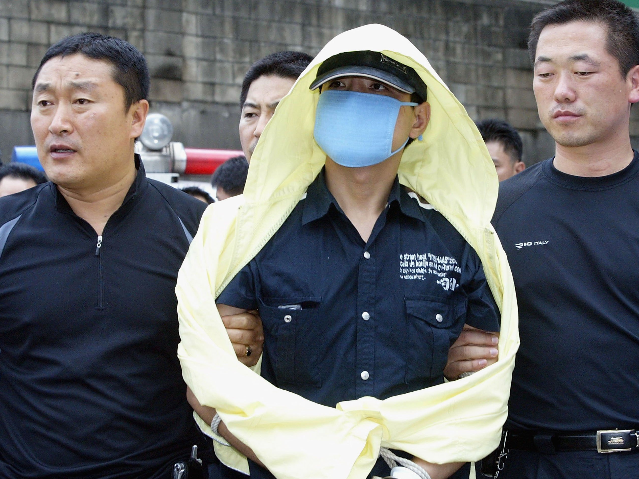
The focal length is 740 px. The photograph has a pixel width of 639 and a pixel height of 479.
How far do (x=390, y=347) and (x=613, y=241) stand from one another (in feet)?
3.14

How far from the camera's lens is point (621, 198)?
2624mm

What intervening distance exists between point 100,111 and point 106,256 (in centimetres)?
49

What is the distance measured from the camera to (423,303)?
2198 mm

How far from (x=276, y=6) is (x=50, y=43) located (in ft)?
9.63

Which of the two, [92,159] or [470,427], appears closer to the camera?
[470,427]

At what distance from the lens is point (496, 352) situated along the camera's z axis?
7.34ft

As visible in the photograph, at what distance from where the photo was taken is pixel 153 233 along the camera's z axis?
2591mm

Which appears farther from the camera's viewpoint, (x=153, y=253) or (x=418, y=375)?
(x=153, y=253)

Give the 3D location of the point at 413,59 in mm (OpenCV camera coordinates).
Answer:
(285, -546, 2232)

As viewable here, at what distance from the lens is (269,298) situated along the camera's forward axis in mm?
2199

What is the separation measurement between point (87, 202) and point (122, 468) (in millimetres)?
909

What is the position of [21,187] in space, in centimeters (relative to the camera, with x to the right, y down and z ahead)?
(-174, -31, 437)

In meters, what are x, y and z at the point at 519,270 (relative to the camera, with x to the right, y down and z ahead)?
(0.72, 0.11, 2.63)

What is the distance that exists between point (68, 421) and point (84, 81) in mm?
1106

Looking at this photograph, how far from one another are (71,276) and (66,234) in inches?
6.2

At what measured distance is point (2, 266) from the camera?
8.06 ft

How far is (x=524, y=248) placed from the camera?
264 centimetres

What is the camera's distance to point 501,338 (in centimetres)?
223

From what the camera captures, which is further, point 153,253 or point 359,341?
point 153,253

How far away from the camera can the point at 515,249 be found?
8.72ft
